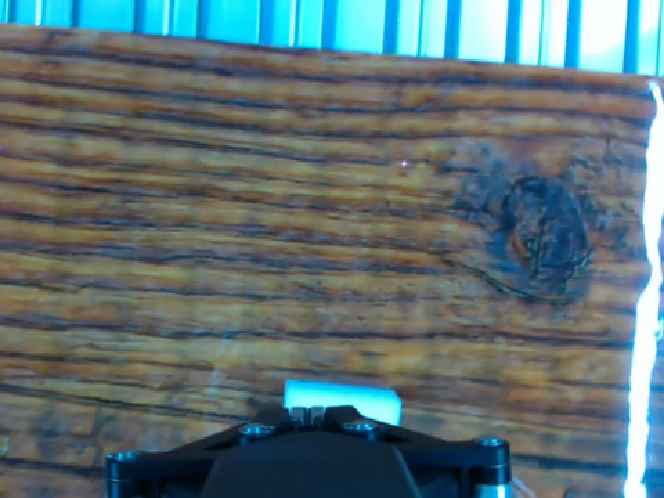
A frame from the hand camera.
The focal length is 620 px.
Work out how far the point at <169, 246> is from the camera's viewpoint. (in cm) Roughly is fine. 40 cm
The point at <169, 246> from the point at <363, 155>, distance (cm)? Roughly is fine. 14 cm
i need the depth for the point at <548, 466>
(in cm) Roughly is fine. 41 cm
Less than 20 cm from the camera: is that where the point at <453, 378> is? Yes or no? no
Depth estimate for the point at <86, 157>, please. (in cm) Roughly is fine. 39 cm
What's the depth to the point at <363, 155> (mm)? 406 mm
